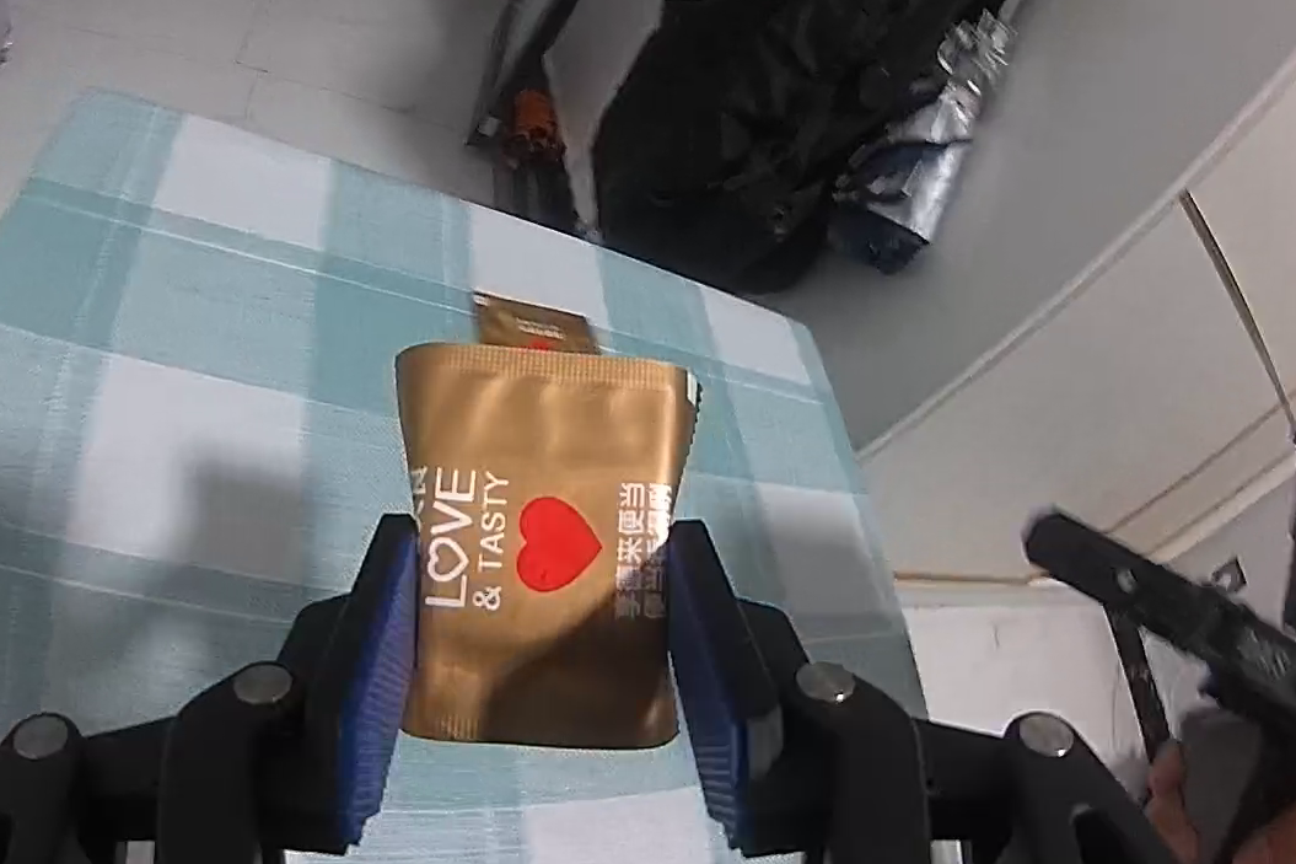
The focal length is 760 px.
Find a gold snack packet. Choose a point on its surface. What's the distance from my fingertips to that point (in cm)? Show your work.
Where the fingertips would meet: pixel (535, 555), depth ≈ 13.1 cm
Gold snack packet: pixel (541, 460), depth ≈ 11.3 cm
Forward = object depth - fingertip depth = 11.3 - 13.1 = -1.8 cm
Right of the fingertips ≈ 0.1 cm
Down from the fingertips ≈ -2.0 cm
Straight-line distance = √(forward² + right² + down²) = √((-1.8)² + 0.1² + (-2.0)²) = 2.7 cm
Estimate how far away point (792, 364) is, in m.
0.433
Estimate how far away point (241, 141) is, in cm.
31.4
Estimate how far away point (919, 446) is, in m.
0.572
